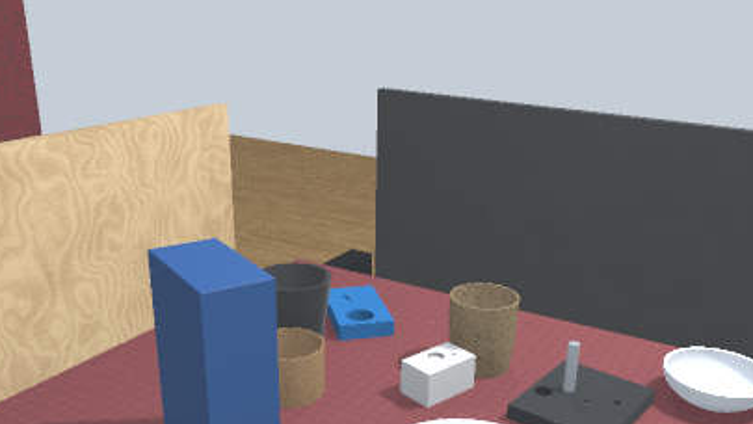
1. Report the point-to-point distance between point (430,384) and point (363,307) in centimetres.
22 centimeters
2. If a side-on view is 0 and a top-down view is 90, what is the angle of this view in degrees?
17 degrees
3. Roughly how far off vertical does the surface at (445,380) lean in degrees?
1 degree
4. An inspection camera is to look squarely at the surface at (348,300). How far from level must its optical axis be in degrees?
90 degrees
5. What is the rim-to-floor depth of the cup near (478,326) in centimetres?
8 centimeters
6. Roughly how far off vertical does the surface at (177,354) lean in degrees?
0 degrees
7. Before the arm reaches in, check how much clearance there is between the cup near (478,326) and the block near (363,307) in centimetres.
9 centimeters
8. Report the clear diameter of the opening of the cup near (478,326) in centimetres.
7 centimeters
